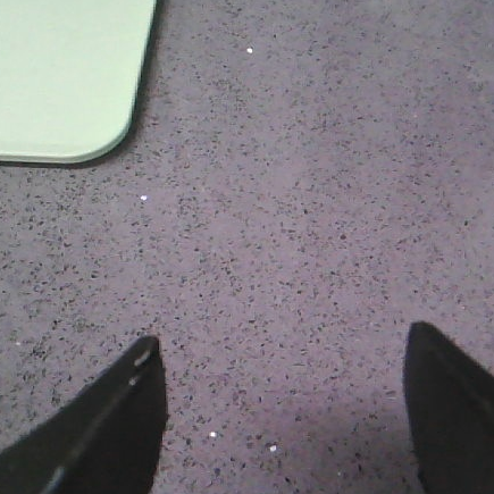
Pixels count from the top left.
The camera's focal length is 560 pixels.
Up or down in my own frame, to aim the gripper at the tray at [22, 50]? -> up
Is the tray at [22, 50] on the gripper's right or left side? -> left
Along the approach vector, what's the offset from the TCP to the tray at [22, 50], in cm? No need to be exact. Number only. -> 30
